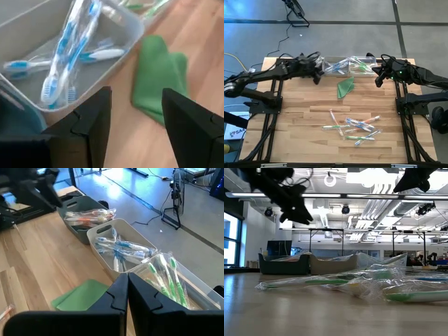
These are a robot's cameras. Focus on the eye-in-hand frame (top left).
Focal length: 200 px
Determine, in the wrist camera frame, whether the TCP must shift up or down to point straight at the dark bin at (25, 116). Answer in a sentence.
From the wrist cam's viewpoint, getting the tool on the dark bin at (25, 116) means going down.
How far to go forward till I'm level with the white bin at (64, 45)? Measure in meters. Round it. Answer in a sentence.
The approach-axis offset between the TCP and the white bin at (64, 45) is 0.17 m.
Should you shift left or right to be lined up with the white bin at (64, 45)? Answer in a sentence.
For alignment with the white bin at (64, 45), the direction of travel is left.
Forward gap along the gripper's axis between gripper tips and the dark bin at (25, 116)? Measure in meters. Round it. Answer in a sentence.
The along-axis distance from the fingertips to the dark bin at (25, 116) works out to 0.10 m.
